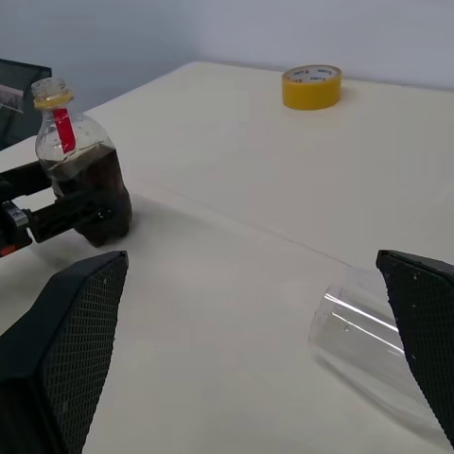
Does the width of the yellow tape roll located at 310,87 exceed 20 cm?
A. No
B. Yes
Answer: A. No
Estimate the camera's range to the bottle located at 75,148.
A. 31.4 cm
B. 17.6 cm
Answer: A. 31.4 cm
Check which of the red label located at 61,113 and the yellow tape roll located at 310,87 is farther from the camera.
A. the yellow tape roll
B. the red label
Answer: A. the yellow tape roll
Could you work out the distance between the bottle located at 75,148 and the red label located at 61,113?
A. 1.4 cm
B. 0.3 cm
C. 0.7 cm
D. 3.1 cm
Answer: D. 3.1 cm
